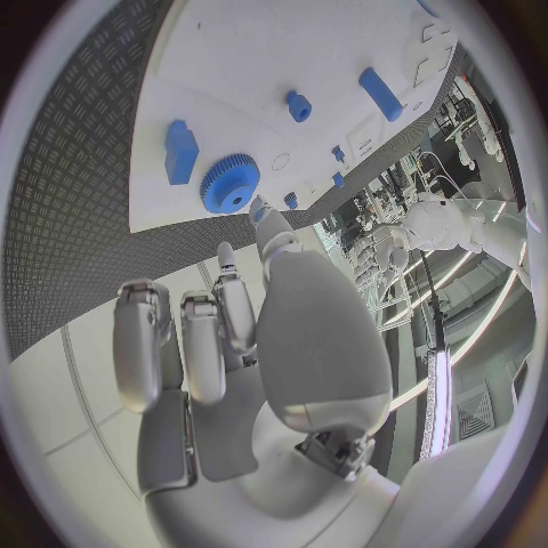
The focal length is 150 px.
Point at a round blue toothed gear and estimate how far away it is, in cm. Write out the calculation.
Position in the image: (231, 183)
Opposite edges: (206, 208), (253, 161)
Apparent span = √((253 − 206)² + (208 − 161)²) = 66 px
Actual span ≈ 5.7 cm
Distance from the camera = focal length × actual span ÷ apparent span = 150 × 5.7 ÷ 66 = 13.0 cm
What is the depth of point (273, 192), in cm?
22.5
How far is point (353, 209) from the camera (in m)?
1.73
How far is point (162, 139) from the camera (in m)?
0.07
